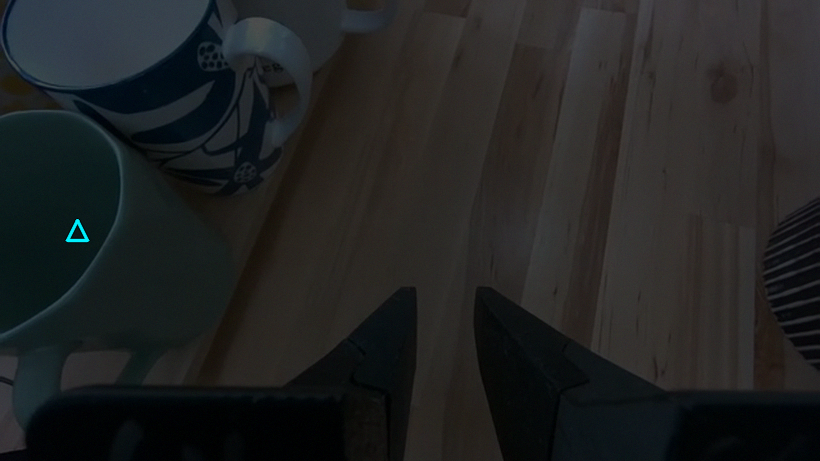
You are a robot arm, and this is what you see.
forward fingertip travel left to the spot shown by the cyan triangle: 9 centimetres
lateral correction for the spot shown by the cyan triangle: left
